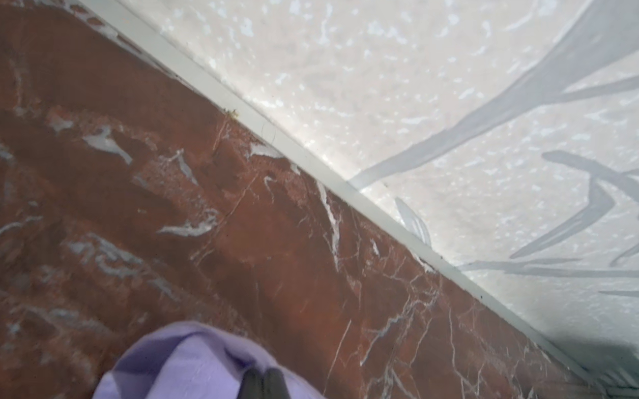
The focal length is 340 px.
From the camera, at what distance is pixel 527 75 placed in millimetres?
243

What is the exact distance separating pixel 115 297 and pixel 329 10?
19.2cm

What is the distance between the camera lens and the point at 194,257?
18.1 centimetres

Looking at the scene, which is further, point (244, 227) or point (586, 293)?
point (586, 293)

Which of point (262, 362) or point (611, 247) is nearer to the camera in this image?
point (262, 362)

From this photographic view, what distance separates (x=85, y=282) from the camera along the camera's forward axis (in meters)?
0.138

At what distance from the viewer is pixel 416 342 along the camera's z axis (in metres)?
0.315

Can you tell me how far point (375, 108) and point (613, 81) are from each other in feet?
0.461

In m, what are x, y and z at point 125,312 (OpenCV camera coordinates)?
(-0.090, 0.049, 0.147)

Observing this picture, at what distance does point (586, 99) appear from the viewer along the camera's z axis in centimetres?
25.6

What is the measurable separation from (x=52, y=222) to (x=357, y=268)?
21.4 centimetres

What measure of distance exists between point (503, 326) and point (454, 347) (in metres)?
0.138

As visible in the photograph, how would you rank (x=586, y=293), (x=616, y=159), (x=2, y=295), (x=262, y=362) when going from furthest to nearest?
1. (x=586, y=293)
2. (x=616, y=159)
3. (x=262, y=362)
4. (x=2, y=295)

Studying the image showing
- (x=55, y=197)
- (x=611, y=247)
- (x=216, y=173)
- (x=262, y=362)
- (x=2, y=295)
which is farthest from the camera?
(x=611, y=247)

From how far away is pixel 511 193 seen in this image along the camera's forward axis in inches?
13.41

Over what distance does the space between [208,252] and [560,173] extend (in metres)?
0.290

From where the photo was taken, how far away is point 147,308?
0.155 metres

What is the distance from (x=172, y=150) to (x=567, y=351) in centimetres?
75.4

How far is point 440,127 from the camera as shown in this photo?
282 mm

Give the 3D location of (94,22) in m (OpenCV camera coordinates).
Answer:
(-0.126, -0.093, 0.172)

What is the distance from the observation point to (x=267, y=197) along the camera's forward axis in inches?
9.19

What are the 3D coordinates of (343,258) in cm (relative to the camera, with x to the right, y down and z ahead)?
(1.7, 4.3, 27.5)

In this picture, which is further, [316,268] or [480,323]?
[480,323]
